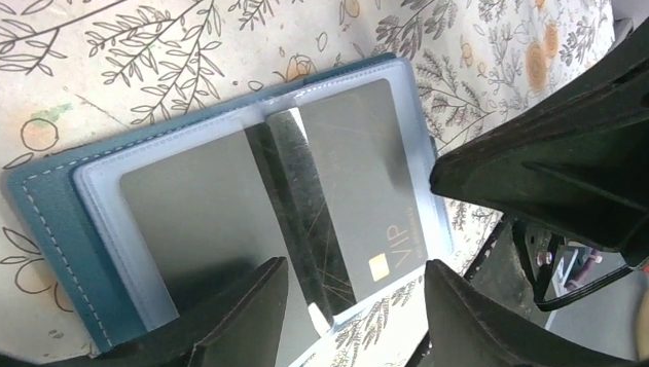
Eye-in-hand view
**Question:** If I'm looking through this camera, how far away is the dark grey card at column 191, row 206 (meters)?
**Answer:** 0.139 meters

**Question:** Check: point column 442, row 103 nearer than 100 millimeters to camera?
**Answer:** nope

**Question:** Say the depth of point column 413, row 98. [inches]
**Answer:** 7.9 inches

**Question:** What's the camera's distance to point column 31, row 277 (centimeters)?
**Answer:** 11.9 centimeters

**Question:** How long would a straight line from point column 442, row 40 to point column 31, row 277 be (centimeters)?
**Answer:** 21.7 centimeters

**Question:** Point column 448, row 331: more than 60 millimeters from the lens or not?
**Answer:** yep

